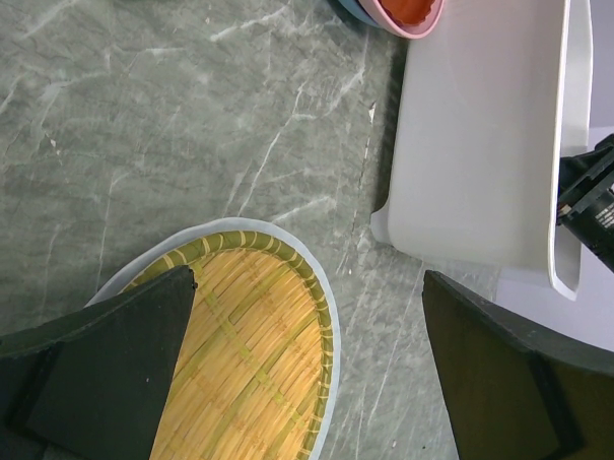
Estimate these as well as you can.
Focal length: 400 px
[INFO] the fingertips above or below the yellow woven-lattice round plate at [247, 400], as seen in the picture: above
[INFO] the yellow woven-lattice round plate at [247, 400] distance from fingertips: 4.7 in
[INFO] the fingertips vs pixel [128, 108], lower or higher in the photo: lower
